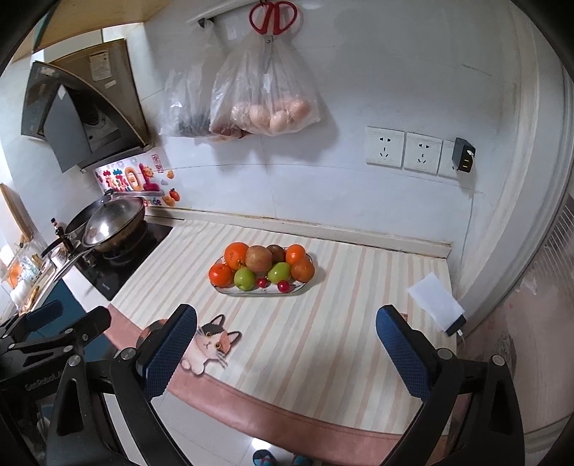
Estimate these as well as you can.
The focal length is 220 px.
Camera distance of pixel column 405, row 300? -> 0.47 meters
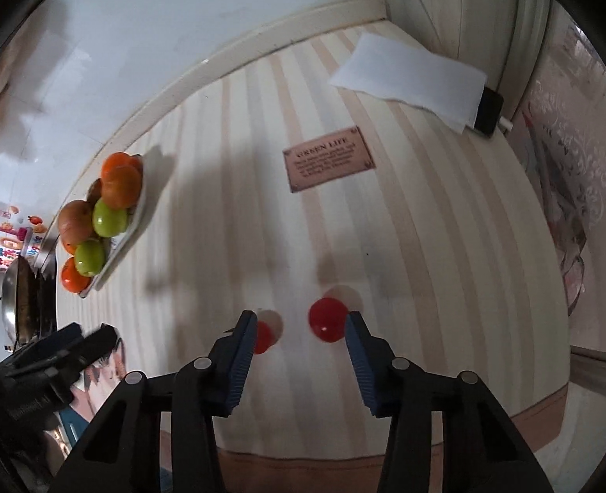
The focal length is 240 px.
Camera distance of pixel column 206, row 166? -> 0.24 meters
